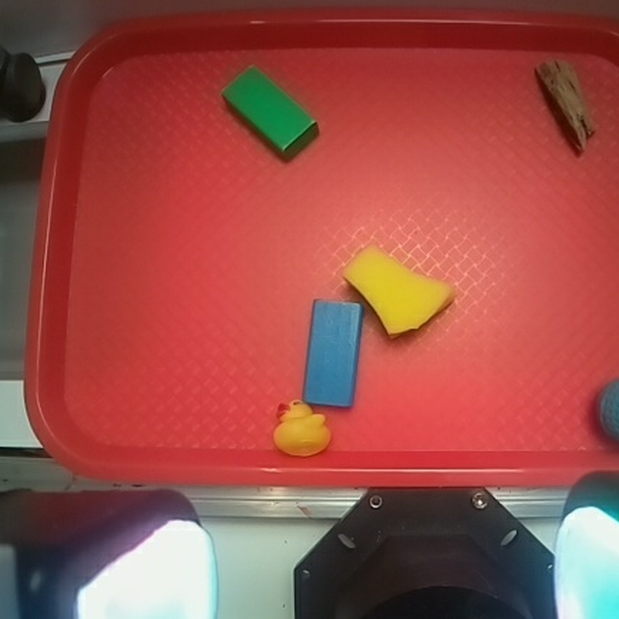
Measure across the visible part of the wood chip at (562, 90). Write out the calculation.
Real size ≈ 6.0 cm
Opposite edges: (549, 61), (587, 140)
Apparent size = sqrt((587 - 549)^2 + (140 - 61)^2) = 88 px
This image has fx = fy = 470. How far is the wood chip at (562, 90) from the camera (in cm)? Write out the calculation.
Depth = focal length * real size / apparent size = 470 * 6.0 / 88 = 32.0 cm
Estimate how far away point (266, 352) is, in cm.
30.3
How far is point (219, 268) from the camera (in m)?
0.309
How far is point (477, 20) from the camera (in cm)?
30.7
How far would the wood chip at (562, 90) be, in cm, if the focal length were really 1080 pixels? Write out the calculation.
Depth = focal length * real size / apparent size = 1080 * 6.0 / 88 = 73.6 cm
